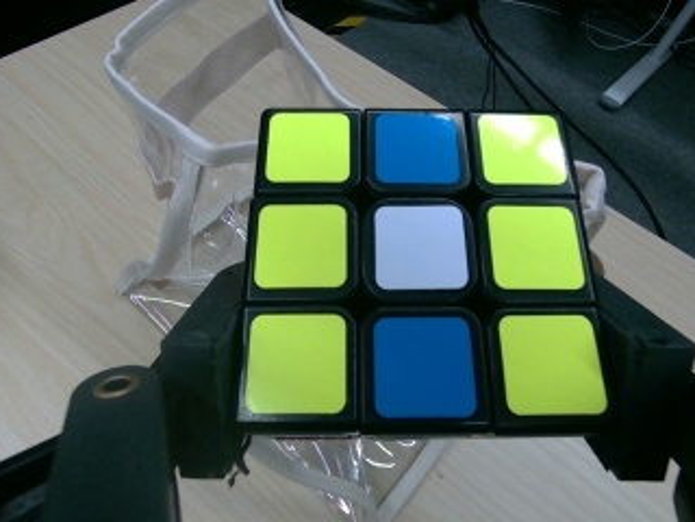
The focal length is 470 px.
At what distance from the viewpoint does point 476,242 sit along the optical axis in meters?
0.082

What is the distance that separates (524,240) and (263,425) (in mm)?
53

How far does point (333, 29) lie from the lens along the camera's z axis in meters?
1.649

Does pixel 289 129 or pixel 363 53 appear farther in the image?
pixel 363 53

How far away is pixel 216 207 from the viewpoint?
0.399m

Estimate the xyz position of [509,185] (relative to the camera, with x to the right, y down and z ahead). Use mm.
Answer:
(29, -14, 85)

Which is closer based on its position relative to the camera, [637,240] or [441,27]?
[637,240]

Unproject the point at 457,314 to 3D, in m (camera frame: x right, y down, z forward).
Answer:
(0.018, 0.009, 0.076)

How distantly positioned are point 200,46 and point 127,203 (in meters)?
0.216

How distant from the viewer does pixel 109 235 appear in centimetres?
37.8

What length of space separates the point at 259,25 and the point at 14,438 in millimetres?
293

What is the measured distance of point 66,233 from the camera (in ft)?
1.235

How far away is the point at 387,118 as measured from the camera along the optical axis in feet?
0.301

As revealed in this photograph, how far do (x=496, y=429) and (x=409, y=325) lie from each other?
0.020 meters

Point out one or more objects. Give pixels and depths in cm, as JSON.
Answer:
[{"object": "bag", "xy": [203, 164], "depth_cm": 20.0}, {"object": "cube", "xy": [422, 262], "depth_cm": 8.0}]

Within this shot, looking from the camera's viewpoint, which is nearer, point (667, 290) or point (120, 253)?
point (120, 253)

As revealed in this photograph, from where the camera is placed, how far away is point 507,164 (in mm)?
86

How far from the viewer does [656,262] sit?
41.3 cm
